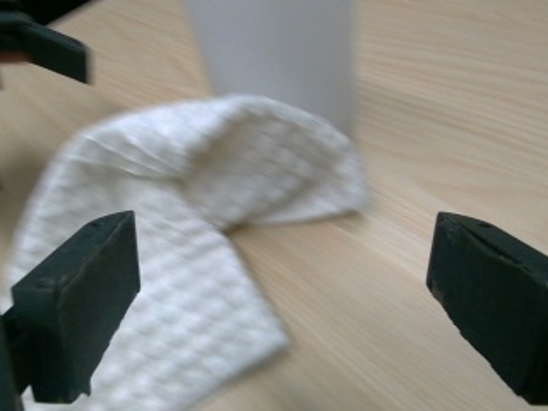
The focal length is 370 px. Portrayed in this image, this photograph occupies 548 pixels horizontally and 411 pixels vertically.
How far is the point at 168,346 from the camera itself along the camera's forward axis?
0.17 m

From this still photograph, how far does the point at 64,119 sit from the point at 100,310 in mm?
306

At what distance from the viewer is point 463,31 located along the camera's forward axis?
0.30m

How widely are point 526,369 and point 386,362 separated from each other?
9.3 centimetres

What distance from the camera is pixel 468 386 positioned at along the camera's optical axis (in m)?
0.15

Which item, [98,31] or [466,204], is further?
[98,31]

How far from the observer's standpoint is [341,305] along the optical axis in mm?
175

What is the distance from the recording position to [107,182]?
0.19 metres

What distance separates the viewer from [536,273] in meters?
0.07

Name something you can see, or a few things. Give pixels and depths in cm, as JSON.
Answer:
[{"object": "cloth", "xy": [180, 249], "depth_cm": 19.8}]

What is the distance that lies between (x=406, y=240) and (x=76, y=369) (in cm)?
16.3

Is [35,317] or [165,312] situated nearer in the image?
[35,317]

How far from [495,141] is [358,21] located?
17.7 cm

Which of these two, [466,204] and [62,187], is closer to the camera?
[62,187]

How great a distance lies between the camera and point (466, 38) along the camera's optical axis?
29.1 cm

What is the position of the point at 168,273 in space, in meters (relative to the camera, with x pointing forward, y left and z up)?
(0.191, 0.055, -0.035)

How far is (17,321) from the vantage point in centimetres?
5.8

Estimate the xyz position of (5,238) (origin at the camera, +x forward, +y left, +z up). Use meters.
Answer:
(0.235, 0.179, -0.022)
